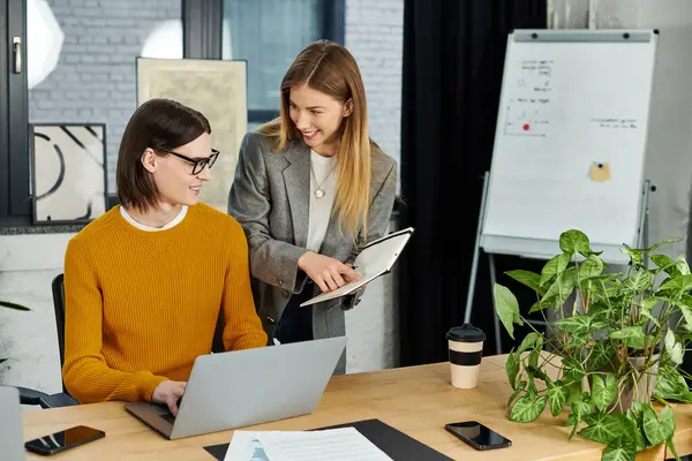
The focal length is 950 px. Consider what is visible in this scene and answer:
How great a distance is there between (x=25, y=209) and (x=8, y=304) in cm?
162

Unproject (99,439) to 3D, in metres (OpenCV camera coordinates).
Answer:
(-0.42, 0.36, 1.61)

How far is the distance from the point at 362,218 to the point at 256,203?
27 cm

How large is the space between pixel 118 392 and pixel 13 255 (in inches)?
70.9

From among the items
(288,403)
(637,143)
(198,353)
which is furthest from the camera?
(637,143)

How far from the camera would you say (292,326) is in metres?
2.48

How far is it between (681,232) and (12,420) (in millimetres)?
2853

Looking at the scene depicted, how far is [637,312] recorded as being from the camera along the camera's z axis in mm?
1730

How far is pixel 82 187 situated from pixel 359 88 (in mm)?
1610

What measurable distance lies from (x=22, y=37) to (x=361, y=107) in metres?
1.75

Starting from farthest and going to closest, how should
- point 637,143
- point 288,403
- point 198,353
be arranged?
point 637,143 → point 198,353 → point 288,403

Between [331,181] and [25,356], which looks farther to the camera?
[25,356]

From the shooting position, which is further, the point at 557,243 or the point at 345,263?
the point at 557,243

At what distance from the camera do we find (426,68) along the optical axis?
3986mm

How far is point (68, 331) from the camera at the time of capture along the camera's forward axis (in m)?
1.95

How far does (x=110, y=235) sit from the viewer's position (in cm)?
203

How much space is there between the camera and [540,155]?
370 cm

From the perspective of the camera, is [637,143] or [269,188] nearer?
[269,188]

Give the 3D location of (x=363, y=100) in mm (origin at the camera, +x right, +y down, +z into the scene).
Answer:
(43, -314, 2291)

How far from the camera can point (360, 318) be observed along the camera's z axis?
4.16 m

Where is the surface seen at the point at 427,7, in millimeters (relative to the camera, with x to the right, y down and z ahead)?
(340, -933, 3955)

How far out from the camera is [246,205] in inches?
93.1

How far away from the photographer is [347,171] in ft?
7.60
